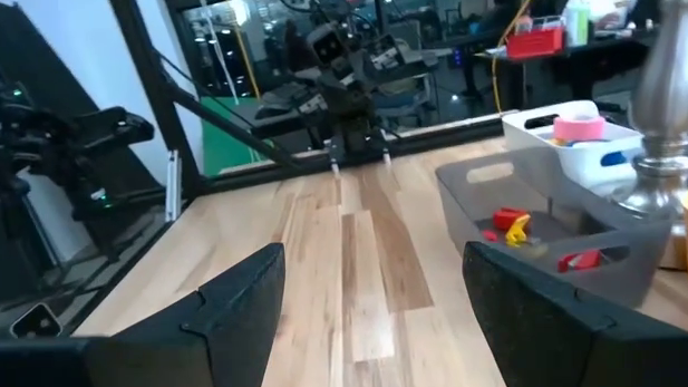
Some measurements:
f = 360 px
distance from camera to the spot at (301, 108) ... 567 millimetres.
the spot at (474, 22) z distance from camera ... 2992 millimetres.
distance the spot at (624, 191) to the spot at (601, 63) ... 2796 millimetres.
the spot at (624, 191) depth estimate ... 357 millimetres.
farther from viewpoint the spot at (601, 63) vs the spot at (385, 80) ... The spot at (601, 63).
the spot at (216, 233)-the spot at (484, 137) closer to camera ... The spot at (216, 233).
